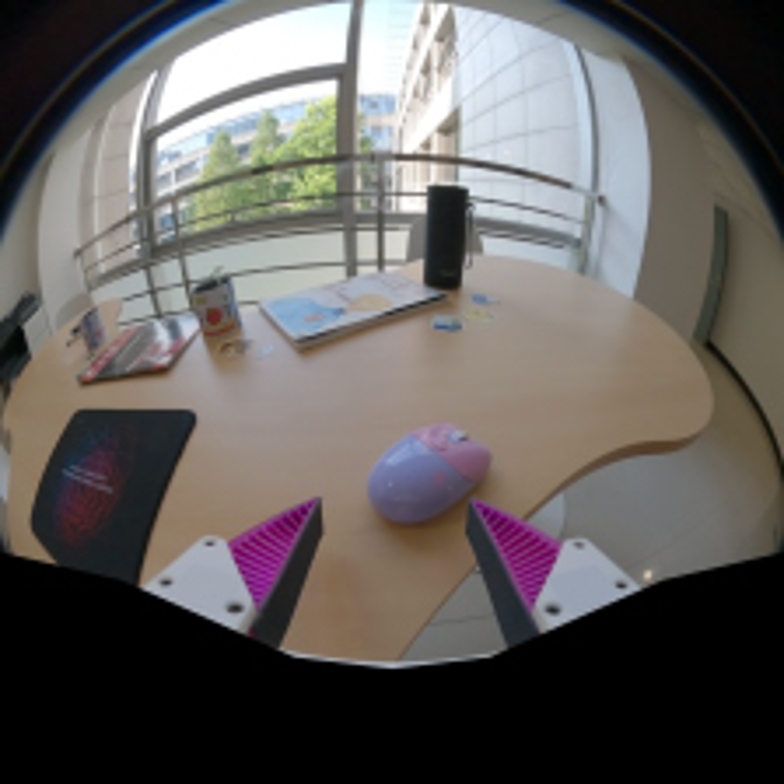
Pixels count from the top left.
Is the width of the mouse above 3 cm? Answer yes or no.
Yes
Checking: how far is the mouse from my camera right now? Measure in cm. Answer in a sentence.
The mouse sits about 20.2 cm away.
